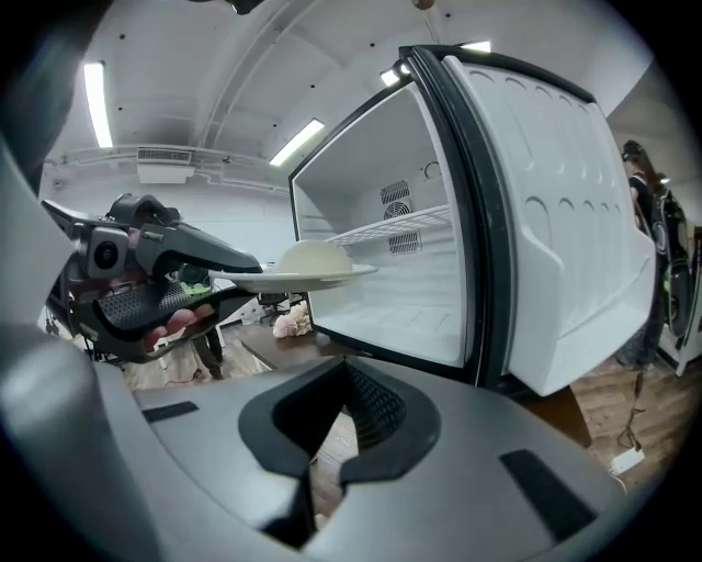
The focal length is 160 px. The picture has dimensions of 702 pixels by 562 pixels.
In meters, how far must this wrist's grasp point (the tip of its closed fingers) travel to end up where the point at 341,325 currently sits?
0.295

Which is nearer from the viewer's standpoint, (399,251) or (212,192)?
(399,251)

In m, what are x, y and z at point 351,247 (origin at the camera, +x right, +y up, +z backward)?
(0.008, 0.100, -0.547)

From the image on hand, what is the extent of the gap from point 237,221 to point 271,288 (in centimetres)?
424.9

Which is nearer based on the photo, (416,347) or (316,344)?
(416,347)

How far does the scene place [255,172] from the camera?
316.7 centimetres

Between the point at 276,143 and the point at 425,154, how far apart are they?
3994 millimetres

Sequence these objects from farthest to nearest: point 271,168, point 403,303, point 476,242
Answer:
point 271,168, point 403,303, point 476,242

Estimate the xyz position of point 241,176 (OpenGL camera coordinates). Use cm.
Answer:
(-236.6, 223.5, -295.4)

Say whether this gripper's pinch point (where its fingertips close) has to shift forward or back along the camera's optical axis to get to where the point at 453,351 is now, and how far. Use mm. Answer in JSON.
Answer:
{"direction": "forward", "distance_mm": 97}

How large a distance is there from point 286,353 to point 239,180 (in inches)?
158.67

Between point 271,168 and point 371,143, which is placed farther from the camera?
point 271,168

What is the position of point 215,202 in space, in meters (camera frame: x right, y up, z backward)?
(-2.987, 1.675, -2.935)

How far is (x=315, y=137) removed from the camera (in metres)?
2.841

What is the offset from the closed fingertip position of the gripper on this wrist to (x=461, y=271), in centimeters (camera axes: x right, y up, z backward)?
(14.0, 6.0, -6.8)

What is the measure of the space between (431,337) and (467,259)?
0.517 ft

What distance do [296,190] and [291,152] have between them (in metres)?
2.772

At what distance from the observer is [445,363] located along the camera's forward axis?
0.665 ft

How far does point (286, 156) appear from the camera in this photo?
2407 millimetres

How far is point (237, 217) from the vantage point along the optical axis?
329.1cm

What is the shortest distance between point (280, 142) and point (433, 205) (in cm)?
402.4

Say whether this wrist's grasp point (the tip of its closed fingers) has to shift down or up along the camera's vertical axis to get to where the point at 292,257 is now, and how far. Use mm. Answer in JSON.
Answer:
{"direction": "up", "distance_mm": 70}

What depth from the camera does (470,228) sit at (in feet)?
0.435

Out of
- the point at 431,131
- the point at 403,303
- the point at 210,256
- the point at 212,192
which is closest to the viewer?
the point at 210,256

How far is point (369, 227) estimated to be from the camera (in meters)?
0.293

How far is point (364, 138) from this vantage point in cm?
27.4

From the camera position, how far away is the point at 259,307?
3.323m
